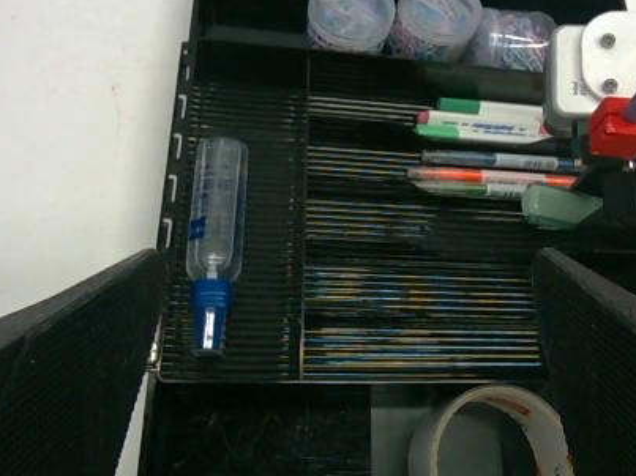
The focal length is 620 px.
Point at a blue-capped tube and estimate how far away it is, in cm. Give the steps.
Position in the image: (215, 235)
Edges: (208, 354), (221, 137)
Span in pixels = √((221 − 208)² + (354 − 137)²) = 217 px
Real span ≈ 13.2 cm
Distance = focal length × real span ÷ span in pixels = 620 × 13.2 ÷ 217 = 37.7 cm
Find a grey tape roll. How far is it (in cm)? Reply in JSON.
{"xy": [499, 472], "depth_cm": 36.4}
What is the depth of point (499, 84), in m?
0.446
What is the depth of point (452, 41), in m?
0.435
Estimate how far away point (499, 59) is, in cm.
43.5
